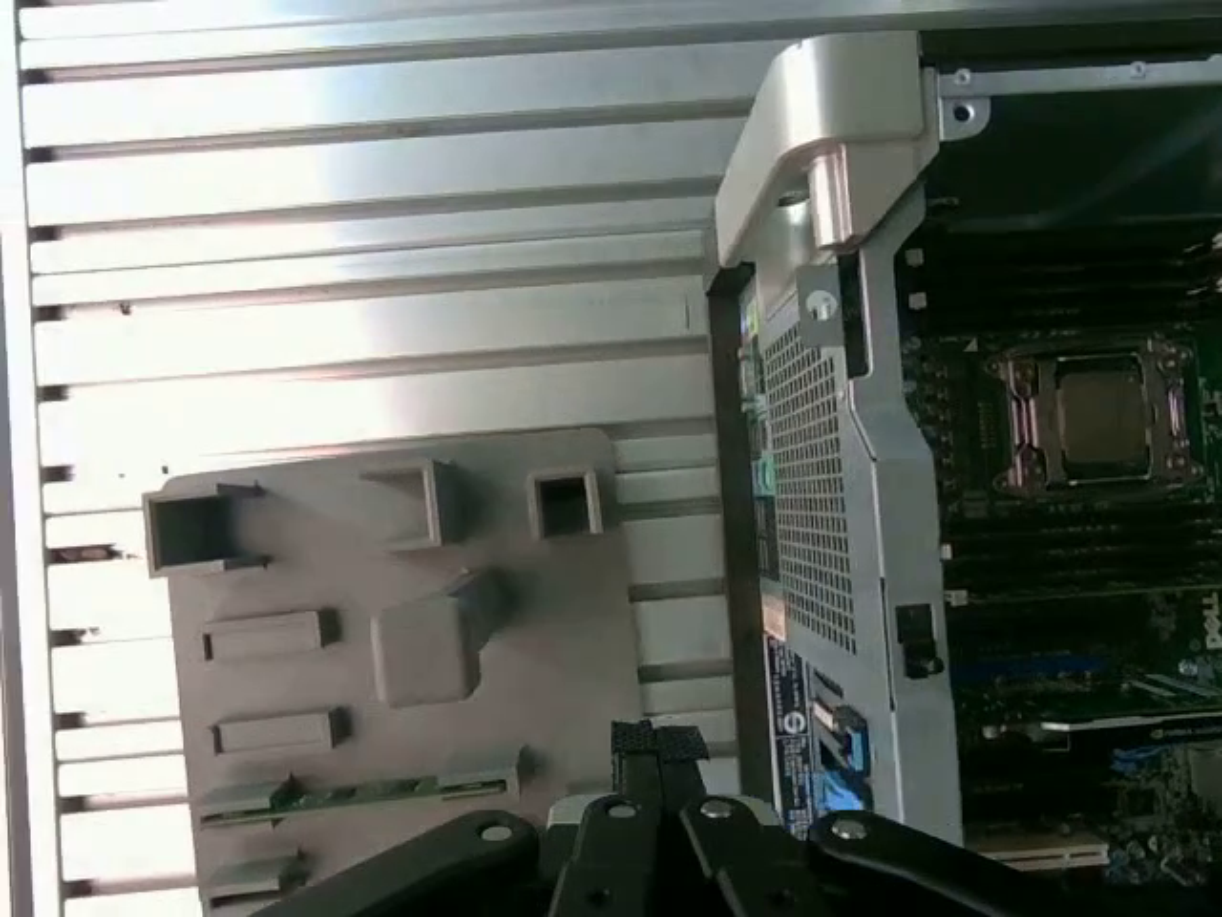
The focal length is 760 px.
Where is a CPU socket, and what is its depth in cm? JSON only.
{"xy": [1096, 411], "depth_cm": 35.2}
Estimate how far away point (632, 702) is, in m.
0.362
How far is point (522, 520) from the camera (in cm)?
36.2
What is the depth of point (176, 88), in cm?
37.3
